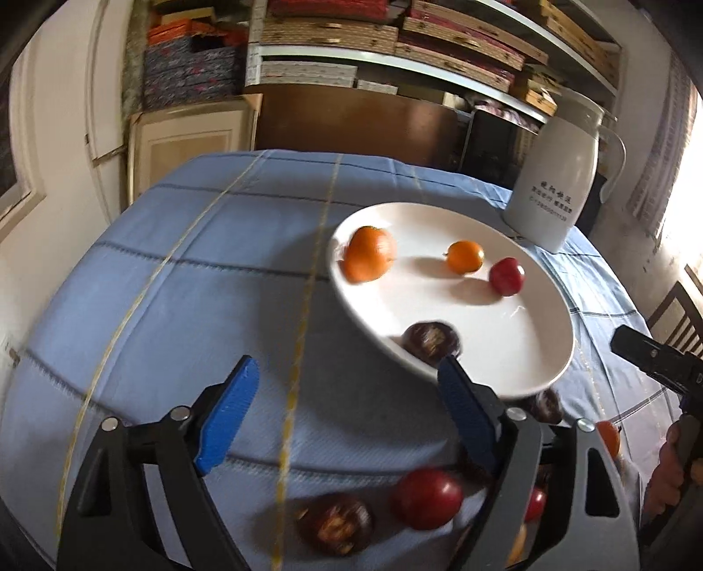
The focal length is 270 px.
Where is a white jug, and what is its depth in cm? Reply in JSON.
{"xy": [555, 179], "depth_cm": 31.6}
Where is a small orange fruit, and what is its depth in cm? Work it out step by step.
Pixel: (369, 254)
Edge pixels: (355, 283), (382, 229)
Apparent span = √((382 − 355)² + (283 − 229)²) = 60 px
True span ≈ 4.9 cm
Distance from the camera = focal length × true span / apparent span = 270 × 4.9 / 60 = 22.1 cm
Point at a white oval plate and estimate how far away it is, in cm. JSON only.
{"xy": [518, 340], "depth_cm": 21.7}
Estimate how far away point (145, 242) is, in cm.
24.7
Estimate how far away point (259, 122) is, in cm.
91.1
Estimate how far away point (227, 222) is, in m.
0.298
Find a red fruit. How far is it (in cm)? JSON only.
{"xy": [506, 276], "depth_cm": 23.7}
